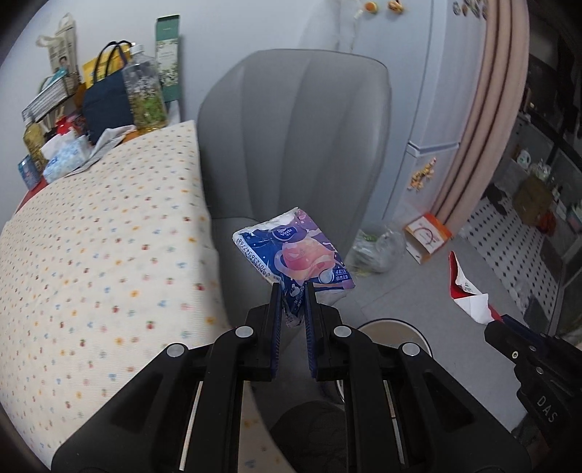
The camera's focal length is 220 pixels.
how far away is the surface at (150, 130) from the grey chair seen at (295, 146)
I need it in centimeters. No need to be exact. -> 35
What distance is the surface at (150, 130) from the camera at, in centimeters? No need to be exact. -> 41
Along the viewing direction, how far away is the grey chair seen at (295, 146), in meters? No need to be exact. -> 0.45
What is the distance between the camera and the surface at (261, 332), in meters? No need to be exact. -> 0.08
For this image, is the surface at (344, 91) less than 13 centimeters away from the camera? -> nope
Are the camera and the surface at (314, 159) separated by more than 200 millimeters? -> yep
